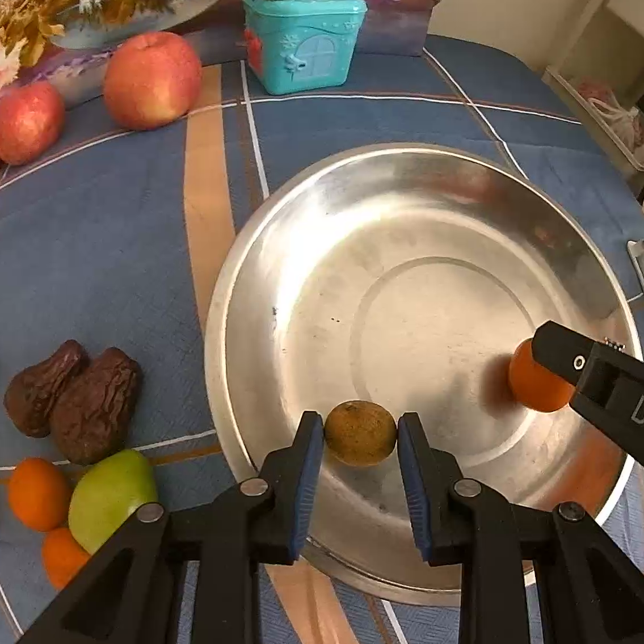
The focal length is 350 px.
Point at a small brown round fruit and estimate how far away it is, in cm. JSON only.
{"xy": [360, 433], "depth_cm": 11.5}
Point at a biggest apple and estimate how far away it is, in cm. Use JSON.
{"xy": [151, 80], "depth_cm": 15.5}
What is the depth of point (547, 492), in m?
0.153
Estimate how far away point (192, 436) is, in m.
0.139
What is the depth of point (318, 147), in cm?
20.2
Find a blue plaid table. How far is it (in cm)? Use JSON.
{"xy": [78, 236], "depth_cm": 15.4}
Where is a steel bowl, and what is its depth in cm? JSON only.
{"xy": [293, 226], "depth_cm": 16.0}
